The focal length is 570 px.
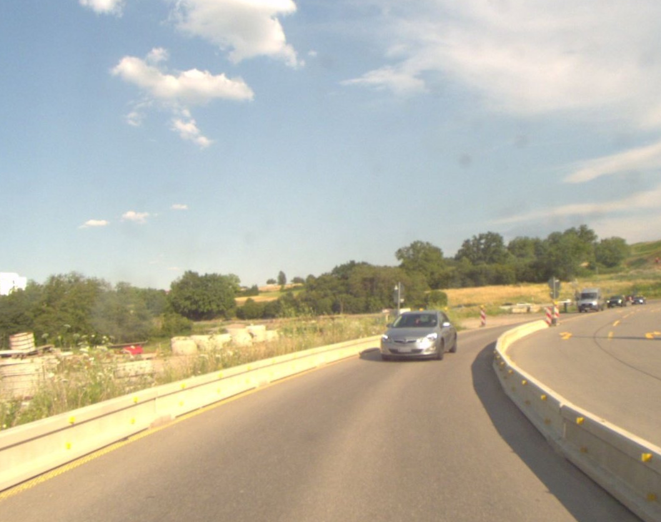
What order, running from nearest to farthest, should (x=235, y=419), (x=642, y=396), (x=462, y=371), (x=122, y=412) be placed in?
(x=122, y=412), (x=235, y=419), (x=642, y=396), (x=462, y=371)

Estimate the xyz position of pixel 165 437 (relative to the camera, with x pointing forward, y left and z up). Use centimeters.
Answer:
(755, 225, -241)

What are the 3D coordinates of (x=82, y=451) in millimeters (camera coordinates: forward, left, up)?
(6098, 2726, -2100)

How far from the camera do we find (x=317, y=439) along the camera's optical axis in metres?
7.14

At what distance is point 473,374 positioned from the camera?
1341 centimetres

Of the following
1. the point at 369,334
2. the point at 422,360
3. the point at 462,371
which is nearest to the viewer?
the point at 462,371

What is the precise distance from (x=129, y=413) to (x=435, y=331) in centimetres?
1166

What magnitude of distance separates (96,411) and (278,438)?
2.62 metres

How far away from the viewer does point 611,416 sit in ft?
27.0

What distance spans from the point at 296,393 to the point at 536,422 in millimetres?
5404

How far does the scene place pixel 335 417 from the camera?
863 cm

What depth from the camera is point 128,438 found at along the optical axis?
22.8 feet

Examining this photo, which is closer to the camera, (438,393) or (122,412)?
(122,412)

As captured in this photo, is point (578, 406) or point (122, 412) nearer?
point (122, 412)

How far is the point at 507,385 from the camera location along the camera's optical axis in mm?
10112

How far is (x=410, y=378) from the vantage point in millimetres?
13074

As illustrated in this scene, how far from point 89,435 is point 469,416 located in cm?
529

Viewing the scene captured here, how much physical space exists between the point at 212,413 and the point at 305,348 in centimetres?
721

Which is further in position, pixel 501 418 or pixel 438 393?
pixel 438 393

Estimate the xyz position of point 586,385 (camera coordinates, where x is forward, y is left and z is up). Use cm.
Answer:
(1129, -520, -256)

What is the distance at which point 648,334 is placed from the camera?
24.9m

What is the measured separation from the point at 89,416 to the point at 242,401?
3275mm

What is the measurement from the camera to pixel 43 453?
18.0 feet
